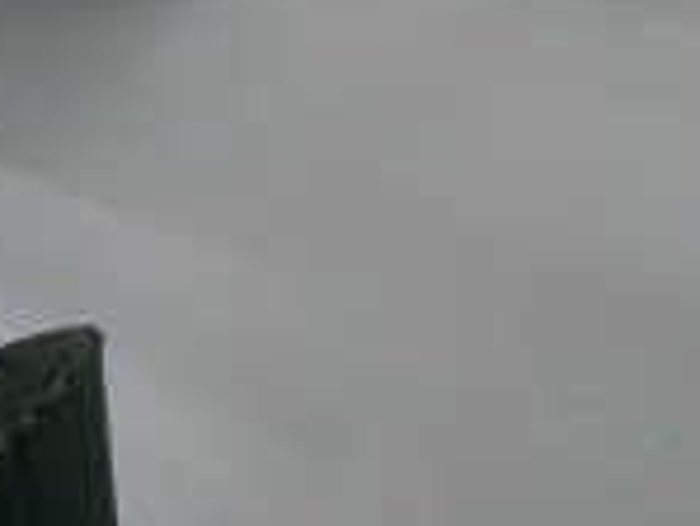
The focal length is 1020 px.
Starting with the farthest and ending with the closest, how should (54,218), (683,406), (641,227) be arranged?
(54,218)
(641,227)
(683,406)

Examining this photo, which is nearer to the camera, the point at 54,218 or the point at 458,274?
the point at 458,274

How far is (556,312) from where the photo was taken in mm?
151

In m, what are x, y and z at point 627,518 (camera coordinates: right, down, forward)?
(0.035, 0.033, 0.127)

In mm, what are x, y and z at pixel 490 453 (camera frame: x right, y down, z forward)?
(19, 26, 137)

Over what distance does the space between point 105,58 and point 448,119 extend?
75 millimetres

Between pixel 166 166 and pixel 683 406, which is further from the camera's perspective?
pixel 166 166

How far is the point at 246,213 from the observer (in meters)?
0.175

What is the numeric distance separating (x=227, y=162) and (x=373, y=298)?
0.043m

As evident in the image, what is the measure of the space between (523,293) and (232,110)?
0.071 metres

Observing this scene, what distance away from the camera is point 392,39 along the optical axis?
20.0cm

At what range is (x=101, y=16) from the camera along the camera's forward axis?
8.74 inches

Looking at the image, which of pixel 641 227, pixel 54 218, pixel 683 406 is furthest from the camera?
pixel 54 218

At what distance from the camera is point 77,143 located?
195 mm

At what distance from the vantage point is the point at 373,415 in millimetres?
144

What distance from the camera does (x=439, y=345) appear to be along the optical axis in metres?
0.150

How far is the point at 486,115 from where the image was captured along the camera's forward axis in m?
0.181

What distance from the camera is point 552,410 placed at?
0.458 ft

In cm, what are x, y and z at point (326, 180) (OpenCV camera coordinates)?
(-0.4, -1.4, 17.7)

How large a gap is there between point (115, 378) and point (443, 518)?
0.056m

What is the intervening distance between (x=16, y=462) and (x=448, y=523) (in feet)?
0.229

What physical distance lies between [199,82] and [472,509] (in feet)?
0.348
